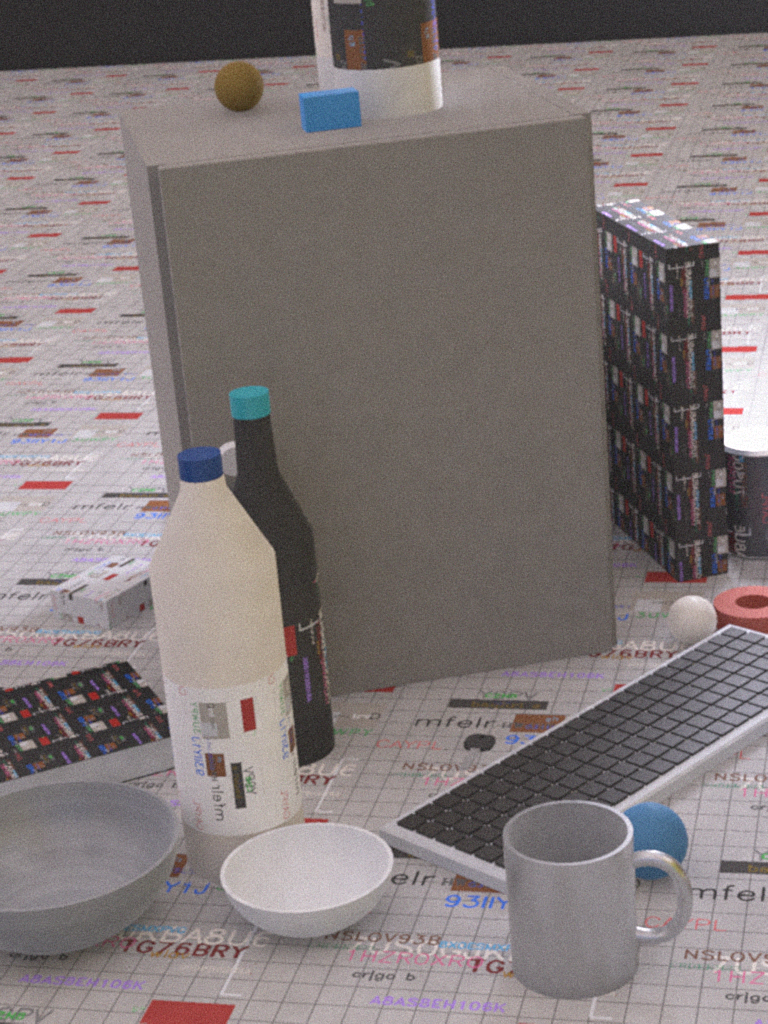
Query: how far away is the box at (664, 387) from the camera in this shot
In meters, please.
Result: Somewhere near 1.88 m.
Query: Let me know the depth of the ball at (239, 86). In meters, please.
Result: Depth: 1.77 m.
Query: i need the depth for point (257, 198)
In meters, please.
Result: Around 1.61 m.
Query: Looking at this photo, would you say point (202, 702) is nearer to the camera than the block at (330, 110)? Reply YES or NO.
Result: YES
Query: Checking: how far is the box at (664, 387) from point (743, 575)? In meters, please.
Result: Straight line: 0.20 m.
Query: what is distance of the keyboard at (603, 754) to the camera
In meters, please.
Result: About 1.60 m from the camera.
